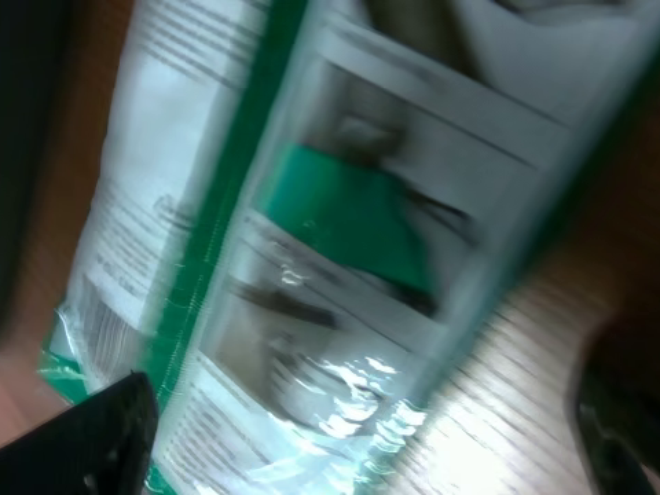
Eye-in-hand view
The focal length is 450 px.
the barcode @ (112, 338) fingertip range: 10.7 centimetres
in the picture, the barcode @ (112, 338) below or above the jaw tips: above
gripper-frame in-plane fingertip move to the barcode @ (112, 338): left 8.7 centimetres, then down 2.4 centimetres
